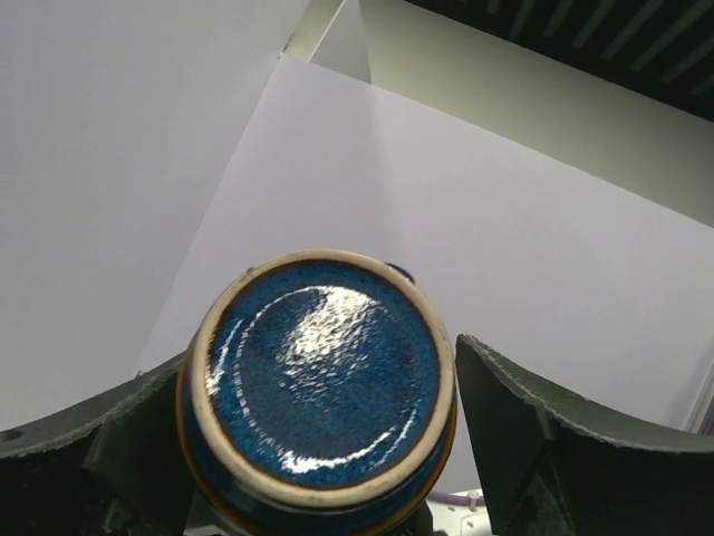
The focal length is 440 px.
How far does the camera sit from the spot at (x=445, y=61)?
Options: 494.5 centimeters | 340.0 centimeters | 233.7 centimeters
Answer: 233.7 centimeters
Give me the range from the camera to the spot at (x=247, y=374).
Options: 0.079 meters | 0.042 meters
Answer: 0.079 meters
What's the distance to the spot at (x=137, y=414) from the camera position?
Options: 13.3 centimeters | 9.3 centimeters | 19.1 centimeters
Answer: 9.3 centimeters
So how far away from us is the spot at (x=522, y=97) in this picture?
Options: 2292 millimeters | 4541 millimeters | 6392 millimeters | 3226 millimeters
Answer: 2292 millimeters
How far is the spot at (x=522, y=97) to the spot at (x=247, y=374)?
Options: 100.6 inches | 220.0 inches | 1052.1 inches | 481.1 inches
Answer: 100.6 inches
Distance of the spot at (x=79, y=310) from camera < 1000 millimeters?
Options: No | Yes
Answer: Yes
